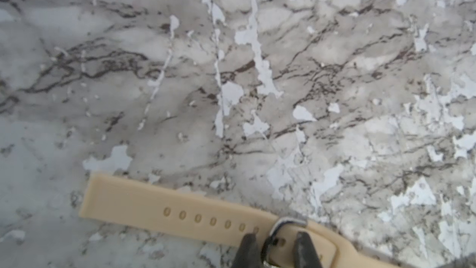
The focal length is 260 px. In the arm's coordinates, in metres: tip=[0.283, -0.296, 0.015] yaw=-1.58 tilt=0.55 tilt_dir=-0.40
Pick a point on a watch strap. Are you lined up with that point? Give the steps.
Watch strap: pixel (177, 213)
Going straight down, the gripper lands at: (268, 240)
Error right in the image ≈ -0.033 m
Error up in the image ≈ 0.012 m
Image right, in the arm's axes = (cos(yaw), sin(yaw)) = (cos(-1.58), sin(-1.58)) = (-0.009, -1.000)
Image up, in the arm's axes = (-sin(yaw), cos(yaw)) = (1.000, -0.009)
Move = error right × image right + error up × image up = -0.033 × (-0.009, -1.000) + 0.012 × (1.000, -0.009) = (0.012, 0.033) m
Target = tip + move = (0.283, -0.296) + (0.012, 0.033) = (0.295, -0.263) m
Distance to move = √(0.012² + 0.033²) = 0.035 m
Lined up (within 0.02 m)? 0.035 ≥ 0.02, so no
